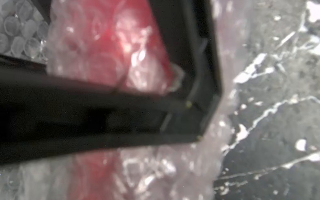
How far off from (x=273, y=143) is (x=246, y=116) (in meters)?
0.01

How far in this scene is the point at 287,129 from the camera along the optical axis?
0.352 ft

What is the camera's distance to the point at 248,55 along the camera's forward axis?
4.22 inches

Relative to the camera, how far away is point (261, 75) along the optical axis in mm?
108

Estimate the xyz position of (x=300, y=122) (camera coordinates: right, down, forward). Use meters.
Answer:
(0.054, 0.009, 0.107)

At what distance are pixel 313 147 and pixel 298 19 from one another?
48 millimetres

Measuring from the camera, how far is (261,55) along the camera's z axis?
0.354ft

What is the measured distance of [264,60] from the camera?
0.11 metres

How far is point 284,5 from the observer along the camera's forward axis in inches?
4.22

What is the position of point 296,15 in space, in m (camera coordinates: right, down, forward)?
(0.053, -0.032, 0.107)

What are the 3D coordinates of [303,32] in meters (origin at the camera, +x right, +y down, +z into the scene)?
(0.055, -0.025, 0.107)

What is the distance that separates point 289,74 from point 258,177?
4.3 cm

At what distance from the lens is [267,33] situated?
0.353 feet

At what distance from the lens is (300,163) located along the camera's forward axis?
0.352 feet

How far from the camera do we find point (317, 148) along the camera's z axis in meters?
0.11

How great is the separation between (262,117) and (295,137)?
1.4 centimetres
